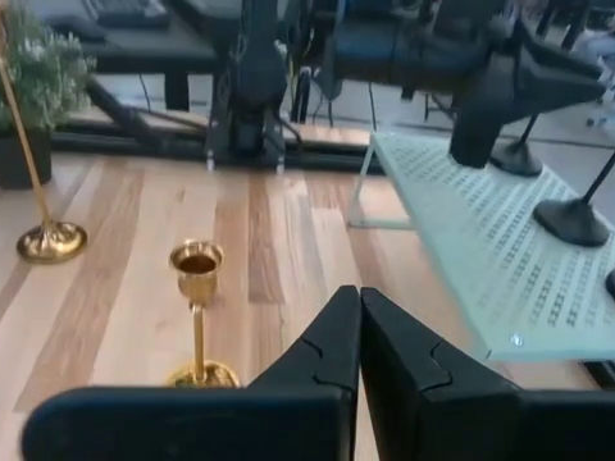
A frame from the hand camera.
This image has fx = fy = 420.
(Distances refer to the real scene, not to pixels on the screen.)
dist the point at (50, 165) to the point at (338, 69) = 16.3 in
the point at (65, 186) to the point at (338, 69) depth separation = 8.3 in
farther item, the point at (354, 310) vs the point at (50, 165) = The point at (50, 165)
